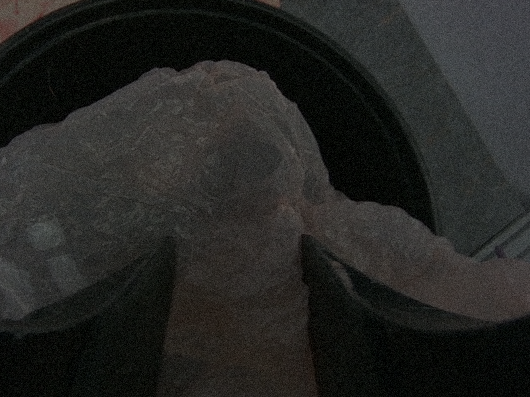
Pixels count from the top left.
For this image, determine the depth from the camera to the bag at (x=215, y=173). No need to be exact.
5 in
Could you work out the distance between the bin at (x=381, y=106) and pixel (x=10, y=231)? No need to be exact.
7 in
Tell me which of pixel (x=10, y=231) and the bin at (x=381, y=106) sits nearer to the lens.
Pixel (x=10, y=231)
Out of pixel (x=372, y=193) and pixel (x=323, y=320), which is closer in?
Pixel (x=323, y=320)
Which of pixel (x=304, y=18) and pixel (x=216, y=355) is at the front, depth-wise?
Pixel (x=216, y=355)
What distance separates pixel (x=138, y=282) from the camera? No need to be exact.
4 in
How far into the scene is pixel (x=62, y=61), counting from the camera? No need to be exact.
6 in
